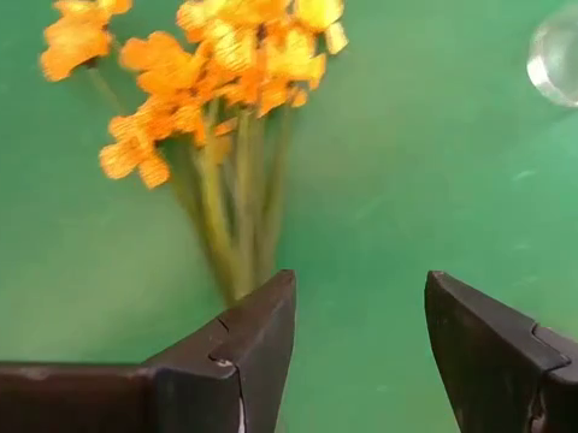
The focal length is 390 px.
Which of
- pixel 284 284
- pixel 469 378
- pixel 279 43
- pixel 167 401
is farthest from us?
pixel 279 43

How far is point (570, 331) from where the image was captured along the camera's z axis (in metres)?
0.233

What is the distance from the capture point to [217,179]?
20.7 centimetres

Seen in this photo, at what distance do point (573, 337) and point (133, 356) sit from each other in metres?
0.264

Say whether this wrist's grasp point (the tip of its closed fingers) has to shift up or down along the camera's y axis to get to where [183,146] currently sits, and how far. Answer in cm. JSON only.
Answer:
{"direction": "up", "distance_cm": 5.8}

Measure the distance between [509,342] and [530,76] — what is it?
23.2 centimetres

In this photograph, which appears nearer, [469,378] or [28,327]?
[469,378]

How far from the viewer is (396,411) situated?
22.6 cm

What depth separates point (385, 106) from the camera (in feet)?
0.752

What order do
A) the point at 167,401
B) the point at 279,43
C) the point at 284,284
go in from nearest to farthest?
1. the point at 167,401
2. the point at 284,284
3. the point at 279,43

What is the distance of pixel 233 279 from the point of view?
0.211 m

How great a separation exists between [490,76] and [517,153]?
5.1cm

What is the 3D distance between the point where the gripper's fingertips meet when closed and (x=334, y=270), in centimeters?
11.6

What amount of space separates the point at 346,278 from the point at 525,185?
128 mm

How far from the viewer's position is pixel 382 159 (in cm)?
22.8

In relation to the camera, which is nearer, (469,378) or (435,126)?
(469,378)

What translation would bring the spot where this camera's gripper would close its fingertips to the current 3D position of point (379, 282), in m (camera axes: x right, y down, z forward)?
(0.037, 0.018, 0.118)

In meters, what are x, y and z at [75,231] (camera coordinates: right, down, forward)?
(-0.114, 0.008, 0.214)

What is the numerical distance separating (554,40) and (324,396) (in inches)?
10.33

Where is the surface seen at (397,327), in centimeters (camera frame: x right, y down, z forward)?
(6.5, 6.6, 22.7)

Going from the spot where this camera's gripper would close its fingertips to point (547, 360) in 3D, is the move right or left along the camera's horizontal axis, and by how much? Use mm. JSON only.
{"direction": "right", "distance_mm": 22}

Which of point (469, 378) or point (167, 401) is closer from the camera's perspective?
point (167, 401)

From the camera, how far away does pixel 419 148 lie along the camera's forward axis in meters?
0.229

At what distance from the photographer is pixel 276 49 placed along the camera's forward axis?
204 millimetres

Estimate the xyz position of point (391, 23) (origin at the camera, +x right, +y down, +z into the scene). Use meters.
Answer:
(0.062, -0.116, 0.229)

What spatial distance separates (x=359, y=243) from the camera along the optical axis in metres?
0.225

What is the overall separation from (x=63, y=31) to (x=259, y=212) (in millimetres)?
137
